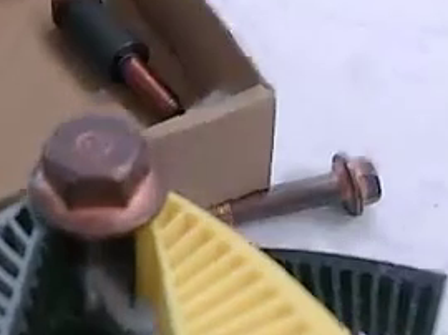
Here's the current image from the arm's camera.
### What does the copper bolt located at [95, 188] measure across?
Close to 1.9 cm.

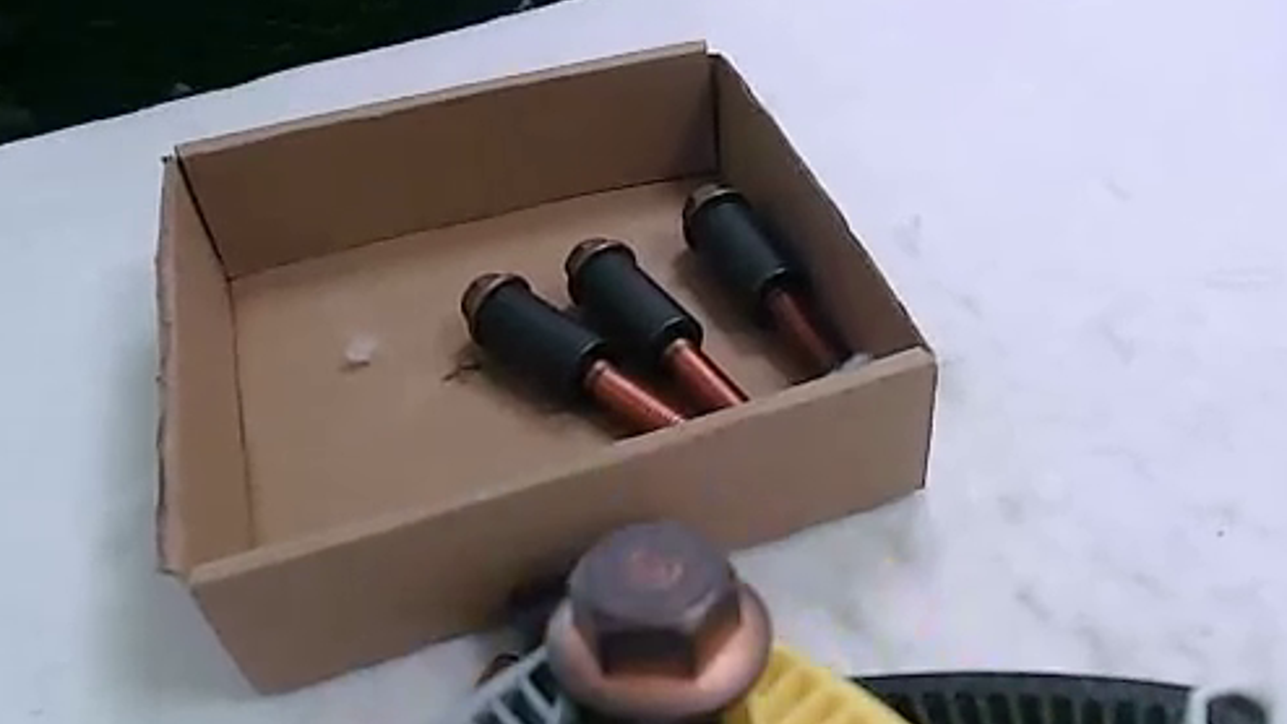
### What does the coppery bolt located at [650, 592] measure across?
Close to 1.6 cm.

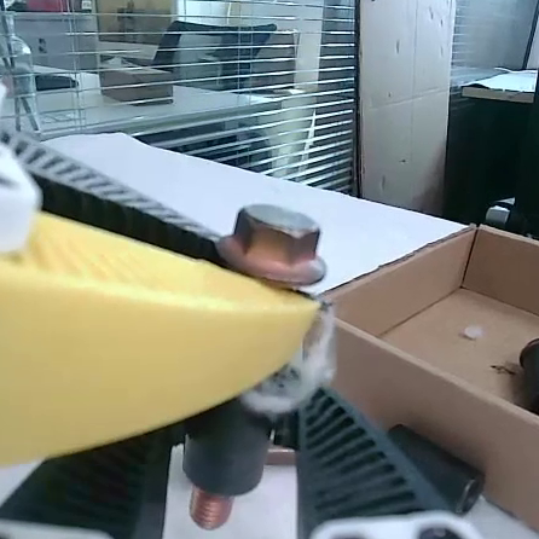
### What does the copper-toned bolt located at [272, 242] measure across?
Close to 1.7 cm.

